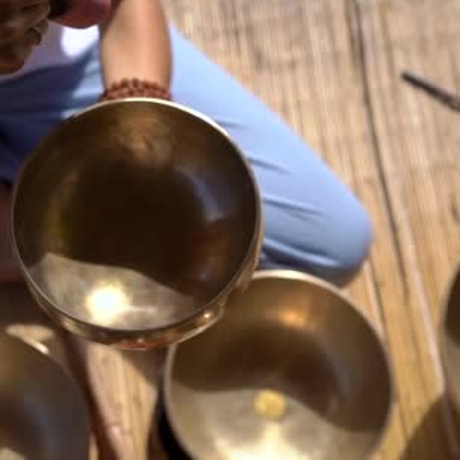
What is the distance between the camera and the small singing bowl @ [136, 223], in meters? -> ~1.018 m
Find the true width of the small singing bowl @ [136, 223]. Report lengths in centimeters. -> ~19.1 cm
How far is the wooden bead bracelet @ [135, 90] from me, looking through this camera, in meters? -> ~1.076 m
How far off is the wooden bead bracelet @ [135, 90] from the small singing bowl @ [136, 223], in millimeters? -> ~125 mm
